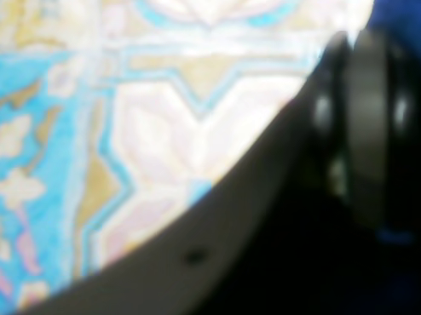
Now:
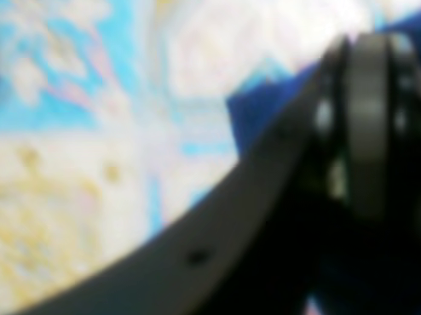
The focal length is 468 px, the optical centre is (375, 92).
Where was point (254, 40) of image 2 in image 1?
hidden
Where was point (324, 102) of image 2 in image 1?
on the gripper
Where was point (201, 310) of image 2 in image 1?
on the gripper
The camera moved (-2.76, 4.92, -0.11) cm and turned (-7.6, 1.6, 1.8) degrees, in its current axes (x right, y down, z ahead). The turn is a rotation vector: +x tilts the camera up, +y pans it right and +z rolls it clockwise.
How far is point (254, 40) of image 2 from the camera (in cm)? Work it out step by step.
Match in image 1: hidden, so can't triangulate
Depth by eye: about 13.9 cm
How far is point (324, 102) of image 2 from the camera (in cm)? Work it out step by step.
Match in image 1: it moves with the camera, so can't triangulate
Depth by eye: about 9.2 cm
